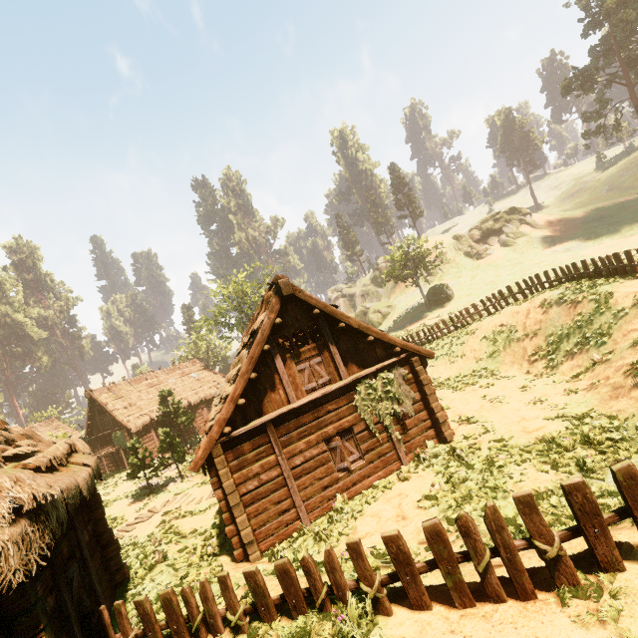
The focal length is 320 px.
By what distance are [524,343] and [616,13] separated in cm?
4793

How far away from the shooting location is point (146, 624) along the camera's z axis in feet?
19.3

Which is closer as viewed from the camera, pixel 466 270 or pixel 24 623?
pixel 24 623

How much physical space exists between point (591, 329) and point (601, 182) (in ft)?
233

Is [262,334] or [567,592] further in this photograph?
[262,334]

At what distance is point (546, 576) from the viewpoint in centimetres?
440

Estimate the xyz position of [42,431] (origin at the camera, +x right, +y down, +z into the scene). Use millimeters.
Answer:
(-36042, 14612, 41562)

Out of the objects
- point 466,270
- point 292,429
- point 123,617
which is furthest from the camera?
point 466,270

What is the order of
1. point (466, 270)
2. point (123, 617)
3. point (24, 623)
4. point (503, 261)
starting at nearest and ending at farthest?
1. point (24, 623)
2. point (123, 617)
3. point (503, 261)
4. point (466, 270)

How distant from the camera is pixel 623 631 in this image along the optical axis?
3.37 m

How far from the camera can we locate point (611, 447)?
330 inches

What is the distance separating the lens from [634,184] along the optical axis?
173 feet

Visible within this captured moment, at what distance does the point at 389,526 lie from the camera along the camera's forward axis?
8609 millimetres

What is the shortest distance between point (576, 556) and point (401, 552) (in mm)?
2478

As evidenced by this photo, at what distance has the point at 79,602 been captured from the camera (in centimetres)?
662

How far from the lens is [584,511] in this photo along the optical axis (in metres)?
4.05

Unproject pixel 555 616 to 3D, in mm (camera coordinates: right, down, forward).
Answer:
(2846, 3576, 3834)

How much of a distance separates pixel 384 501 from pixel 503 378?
10.3 meters

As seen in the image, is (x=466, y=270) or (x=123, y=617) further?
(x=466, y=270)

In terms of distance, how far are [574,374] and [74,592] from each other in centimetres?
1729

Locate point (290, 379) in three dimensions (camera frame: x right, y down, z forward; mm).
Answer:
(-1002, 2127, 11250)

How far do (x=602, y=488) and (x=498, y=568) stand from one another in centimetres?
408

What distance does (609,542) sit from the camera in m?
4.01
